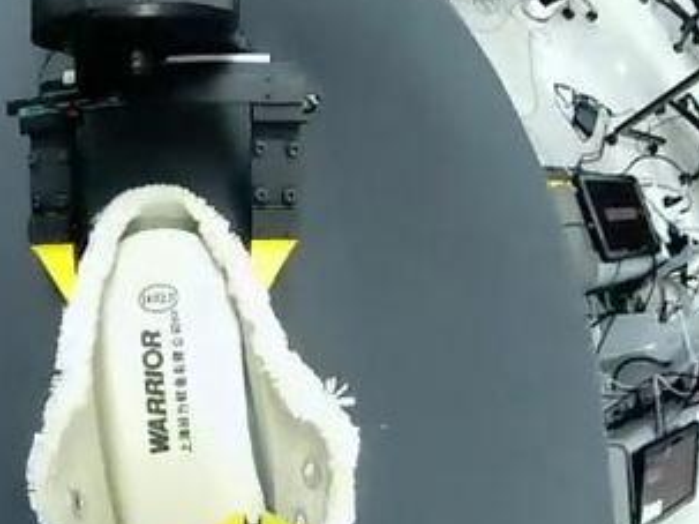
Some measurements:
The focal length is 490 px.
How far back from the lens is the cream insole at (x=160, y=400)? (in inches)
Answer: 7.0 inches
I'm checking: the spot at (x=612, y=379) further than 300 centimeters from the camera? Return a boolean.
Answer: false
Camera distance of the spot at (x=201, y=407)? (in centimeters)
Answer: 18.2 centimeters
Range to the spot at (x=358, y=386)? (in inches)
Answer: 9.3 inches
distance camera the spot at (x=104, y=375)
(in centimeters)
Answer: 17.4 centimeters
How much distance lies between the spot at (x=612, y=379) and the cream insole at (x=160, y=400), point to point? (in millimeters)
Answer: 1182 millimeters
